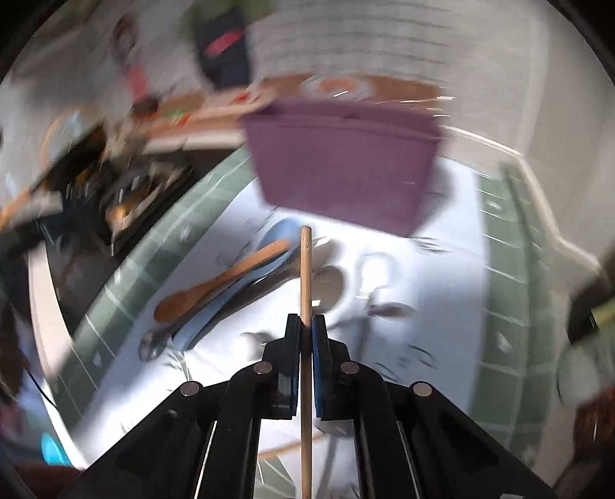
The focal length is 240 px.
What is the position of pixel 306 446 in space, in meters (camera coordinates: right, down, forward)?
(0.000, 0.100, 0.098)

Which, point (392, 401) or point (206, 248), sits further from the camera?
point (206, 248)

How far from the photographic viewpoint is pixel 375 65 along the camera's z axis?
24.9 centimetres

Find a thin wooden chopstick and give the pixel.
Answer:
(306, 269)

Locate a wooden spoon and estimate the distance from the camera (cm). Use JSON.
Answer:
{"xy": [219, 282], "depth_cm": 19.9}

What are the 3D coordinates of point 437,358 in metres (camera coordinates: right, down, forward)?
(0.097, 0.072, 0.145)

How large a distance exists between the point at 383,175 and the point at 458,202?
142 millimetres

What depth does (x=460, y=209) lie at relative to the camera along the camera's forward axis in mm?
235

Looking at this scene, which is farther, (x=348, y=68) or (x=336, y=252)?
(x=348, y=68)

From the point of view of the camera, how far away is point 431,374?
13.8 centimetres

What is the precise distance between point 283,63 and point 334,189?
0.972 feet

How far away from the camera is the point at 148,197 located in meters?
0.31

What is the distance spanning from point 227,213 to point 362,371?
0.804 ft

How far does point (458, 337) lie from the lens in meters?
0.15

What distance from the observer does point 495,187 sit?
0.831 feet

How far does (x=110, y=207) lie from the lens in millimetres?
284

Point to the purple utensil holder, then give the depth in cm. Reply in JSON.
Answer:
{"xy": [342, 169], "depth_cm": 18.6}

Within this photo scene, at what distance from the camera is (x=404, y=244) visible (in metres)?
0.21

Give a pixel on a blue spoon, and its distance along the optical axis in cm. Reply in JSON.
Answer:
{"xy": [280, 231], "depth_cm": 21.5}

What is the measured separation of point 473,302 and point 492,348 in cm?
4.6

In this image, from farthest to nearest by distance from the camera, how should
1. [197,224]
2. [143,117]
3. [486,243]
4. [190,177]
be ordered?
1. [143,117]
2. [190,177]
3. [197,224]
4. [486,243]
